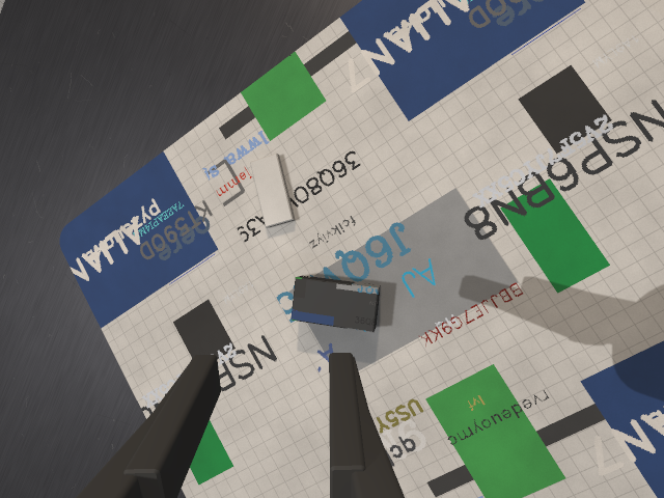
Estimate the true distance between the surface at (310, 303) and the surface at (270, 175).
0.101 meters.

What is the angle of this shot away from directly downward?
12 deg.

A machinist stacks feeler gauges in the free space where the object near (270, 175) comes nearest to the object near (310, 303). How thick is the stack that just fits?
0.042 meters.

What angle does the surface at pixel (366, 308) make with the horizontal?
0 deg.

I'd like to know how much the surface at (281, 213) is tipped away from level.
0 deg.

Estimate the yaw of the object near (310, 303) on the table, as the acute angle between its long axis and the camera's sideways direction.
6 deg.

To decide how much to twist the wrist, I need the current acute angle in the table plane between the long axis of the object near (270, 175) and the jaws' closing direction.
76 deg.

